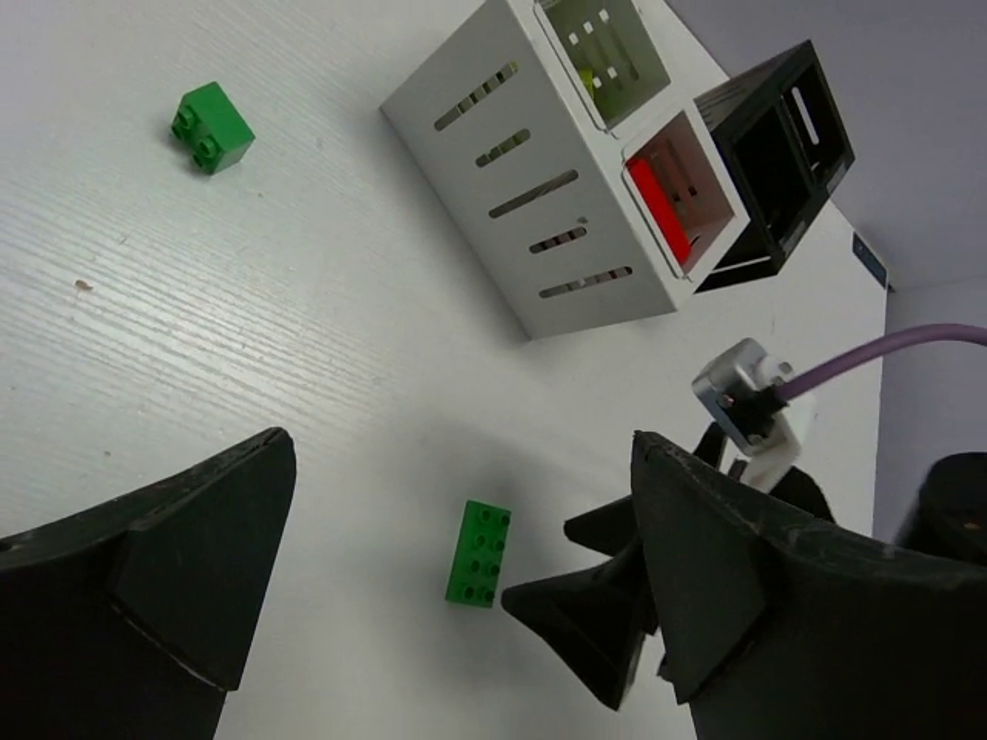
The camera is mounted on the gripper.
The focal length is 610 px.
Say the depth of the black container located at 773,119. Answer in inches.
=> ~16.9 inches
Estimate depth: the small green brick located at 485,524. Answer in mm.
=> ~395 millimeters
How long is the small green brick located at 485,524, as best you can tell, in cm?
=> ~6.4 centimeters
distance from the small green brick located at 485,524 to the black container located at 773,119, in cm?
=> ~35.1 centimeters
